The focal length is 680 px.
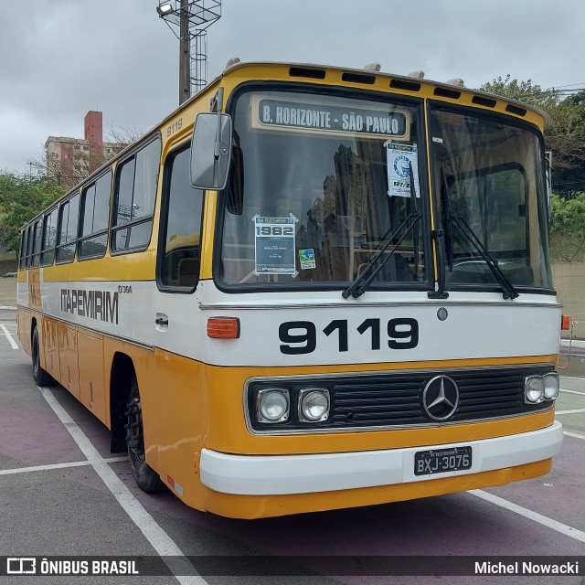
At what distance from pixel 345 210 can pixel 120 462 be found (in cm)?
398

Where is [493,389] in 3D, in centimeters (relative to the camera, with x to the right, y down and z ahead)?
(125, 61, 423)

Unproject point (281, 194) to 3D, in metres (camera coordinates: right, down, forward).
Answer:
(-0.06, -0.56, 3.88)

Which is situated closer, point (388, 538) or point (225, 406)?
point (225, 406)

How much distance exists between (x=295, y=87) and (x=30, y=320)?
9.42 m

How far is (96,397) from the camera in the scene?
6.79 metres

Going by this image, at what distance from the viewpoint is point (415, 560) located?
169 inches

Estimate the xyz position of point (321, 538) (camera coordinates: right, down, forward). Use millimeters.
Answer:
(196, 1681, 4641)

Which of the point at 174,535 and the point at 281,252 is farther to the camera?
the point at 174,535

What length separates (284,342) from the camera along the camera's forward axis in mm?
3699

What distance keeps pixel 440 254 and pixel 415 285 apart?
0.26 m

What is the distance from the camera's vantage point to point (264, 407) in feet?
12.1

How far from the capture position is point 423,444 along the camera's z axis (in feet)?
12.9

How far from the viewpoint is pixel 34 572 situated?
4.18m

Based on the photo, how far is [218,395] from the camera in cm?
371

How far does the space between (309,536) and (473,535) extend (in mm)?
1145

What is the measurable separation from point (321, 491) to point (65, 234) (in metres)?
6.51

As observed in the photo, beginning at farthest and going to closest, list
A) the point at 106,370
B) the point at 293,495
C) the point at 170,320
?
the point at 106,370 → the point at 170,320 → the point at 293,495

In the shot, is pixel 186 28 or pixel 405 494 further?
pixel 186 28

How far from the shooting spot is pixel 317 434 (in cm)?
371

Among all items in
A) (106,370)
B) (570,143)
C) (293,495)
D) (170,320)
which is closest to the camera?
(293,495)

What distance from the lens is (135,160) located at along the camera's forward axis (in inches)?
229

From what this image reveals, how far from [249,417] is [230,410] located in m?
0.10
